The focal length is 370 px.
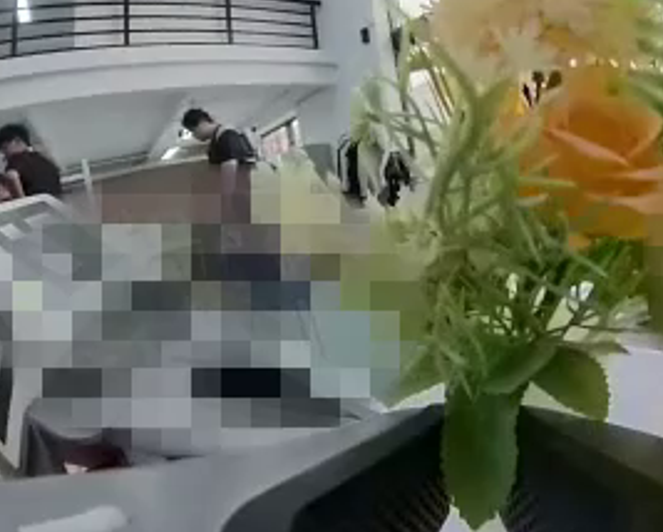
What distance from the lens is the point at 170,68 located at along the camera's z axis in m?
4.23

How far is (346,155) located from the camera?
4841mm

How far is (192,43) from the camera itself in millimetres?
4447

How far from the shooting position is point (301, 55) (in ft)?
16.22

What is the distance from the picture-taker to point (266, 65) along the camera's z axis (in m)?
4.79

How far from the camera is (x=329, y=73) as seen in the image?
5201mm

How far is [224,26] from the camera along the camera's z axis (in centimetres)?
456.9
